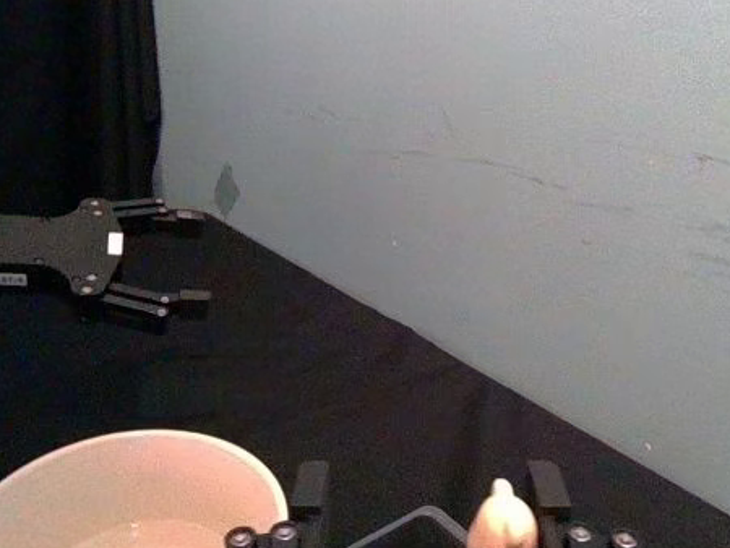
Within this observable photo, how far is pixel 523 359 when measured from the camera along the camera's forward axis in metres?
0.525

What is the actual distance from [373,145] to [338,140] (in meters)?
0.057

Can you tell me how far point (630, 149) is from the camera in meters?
0.421

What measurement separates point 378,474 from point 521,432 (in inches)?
4.70

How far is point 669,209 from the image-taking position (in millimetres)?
407

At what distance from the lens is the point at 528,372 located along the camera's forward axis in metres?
0.522

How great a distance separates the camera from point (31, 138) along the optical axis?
3.056 feet

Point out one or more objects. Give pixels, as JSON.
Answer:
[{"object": "spoon", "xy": [502, 543]}]

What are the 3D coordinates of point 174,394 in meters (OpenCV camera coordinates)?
(-0.143, 0.091, 0.486)

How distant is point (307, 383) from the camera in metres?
0.515

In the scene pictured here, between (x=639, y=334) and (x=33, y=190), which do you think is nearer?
(x=639, y=334)

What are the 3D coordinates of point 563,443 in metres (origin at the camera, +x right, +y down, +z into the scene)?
(0.145, 0.124, 0.456)

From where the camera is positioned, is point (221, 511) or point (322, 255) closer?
point (221, 511)

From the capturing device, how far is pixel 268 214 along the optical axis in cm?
80.0

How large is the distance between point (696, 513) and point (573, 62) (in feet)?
1.028

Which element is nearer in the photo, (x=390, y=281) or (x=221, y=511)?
(x=221, y=511)

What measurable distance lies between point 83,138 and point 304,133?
0.444 meters

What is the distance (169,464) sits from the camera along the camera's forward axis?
324mm
